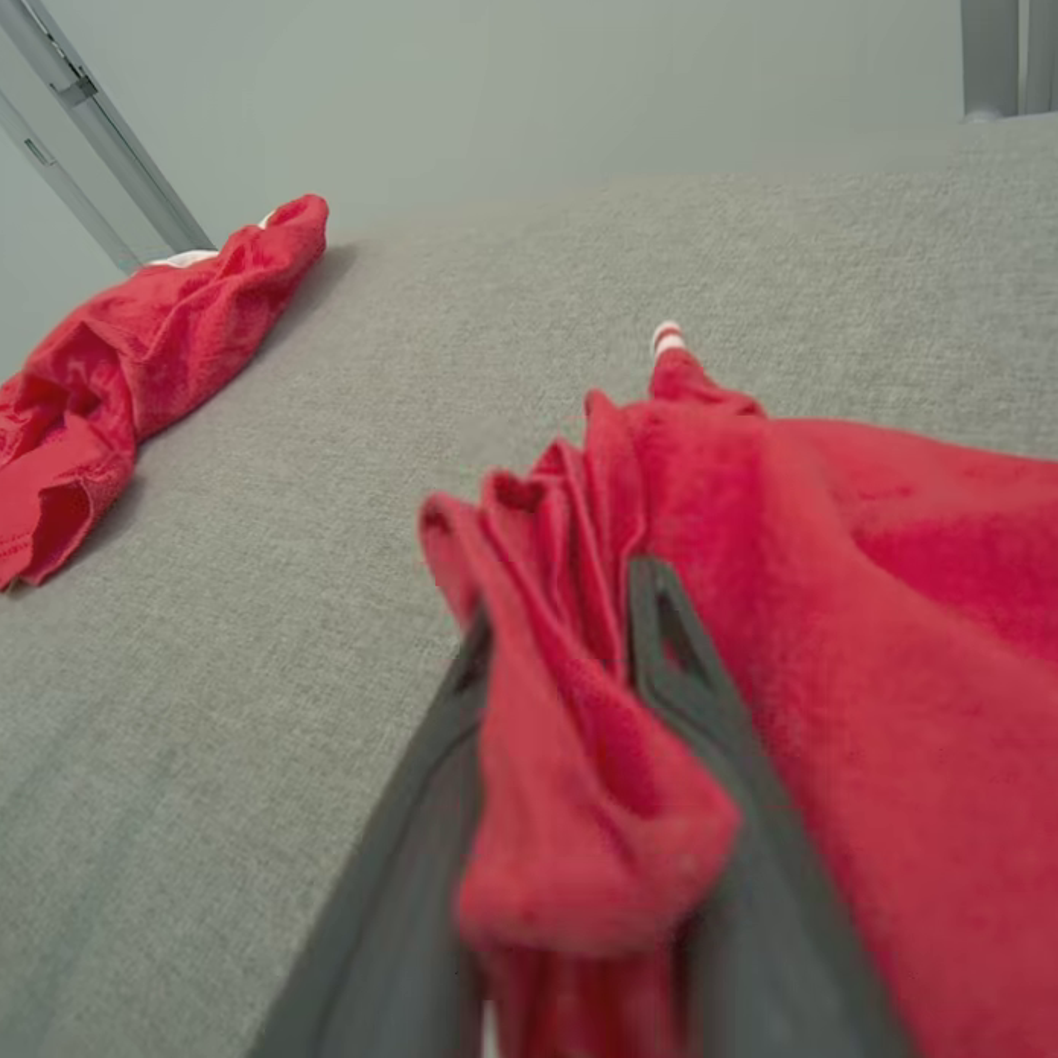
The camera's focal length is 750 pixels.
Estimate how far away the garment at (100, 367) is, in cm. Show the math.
True span: about 6.6 cm
Edges: (56, 327), (165, 426)
Span in pixels = sqrt((165 - 56)^2 + (426 - 327)^2) = 147 px
Distance from the camera = focal length * true span / span in pixels = 750 * 6.6 / 147 = 33.7 cm
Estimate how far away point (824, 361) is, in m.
0.211
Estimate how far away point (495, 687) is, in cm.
8.0
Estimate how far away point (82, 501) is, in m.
0.304
